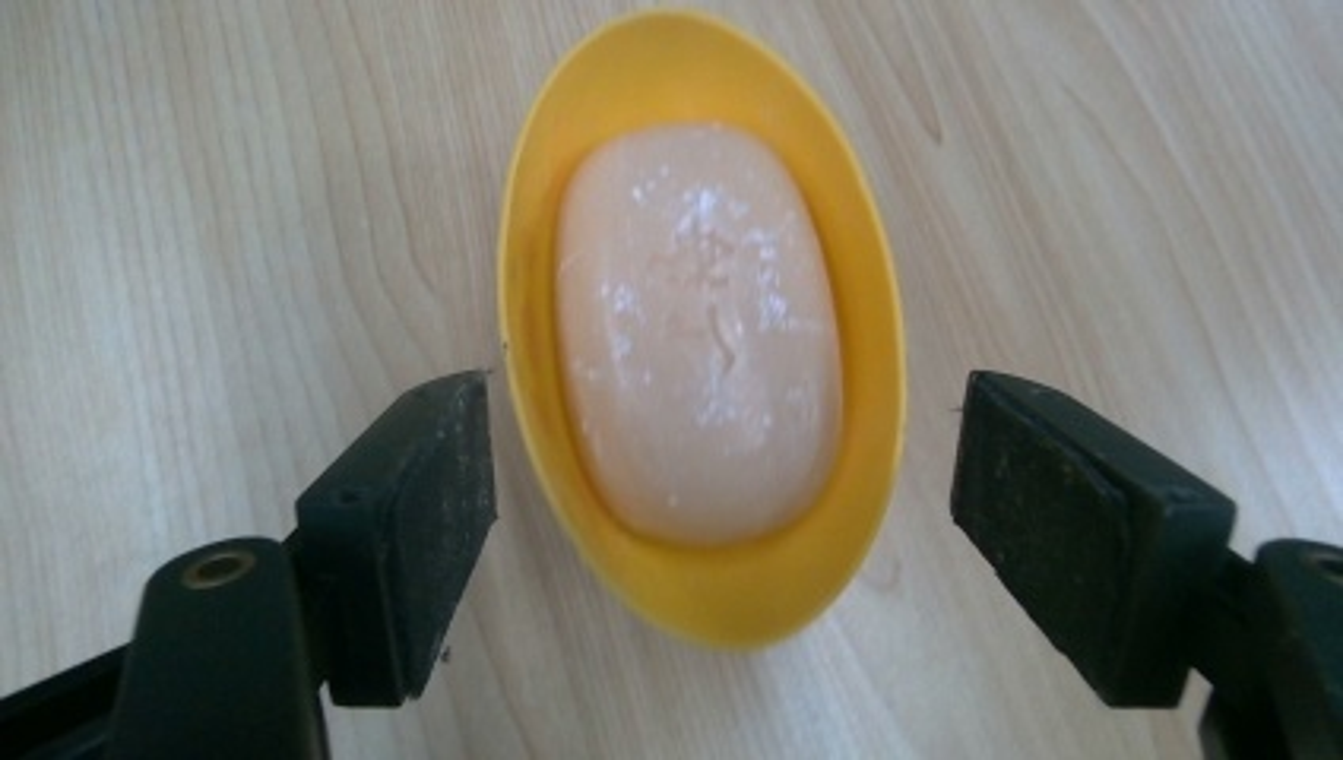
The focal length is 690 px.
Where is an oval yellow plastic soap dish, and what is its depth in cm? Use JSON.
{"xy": [669, 68], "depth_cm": 15.2}
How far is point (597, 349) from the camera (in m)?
0.134
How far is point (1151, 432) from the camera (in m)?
0.189
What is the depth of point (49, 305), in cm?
17.8
